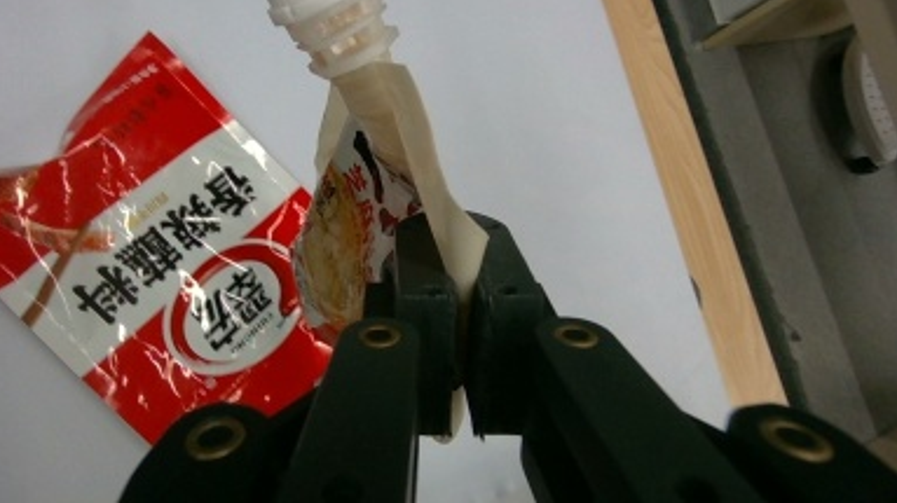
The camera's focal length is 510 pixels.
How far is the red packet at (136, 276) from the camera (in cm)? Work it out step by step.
Physical size ≈ 15.3 cm
Endpoints: (57, 353), (264, 153)
Size in pixels = √((264 − 57)² + (353 − 153)²) = 288 px
Depth = focal length × physical size / size in pixels = 510 × 15.3 / 288 = 27.1 cm
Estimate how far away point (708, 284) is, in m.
0.448
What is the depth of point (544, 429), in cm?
7.2
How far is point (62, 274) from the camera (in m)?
0.256
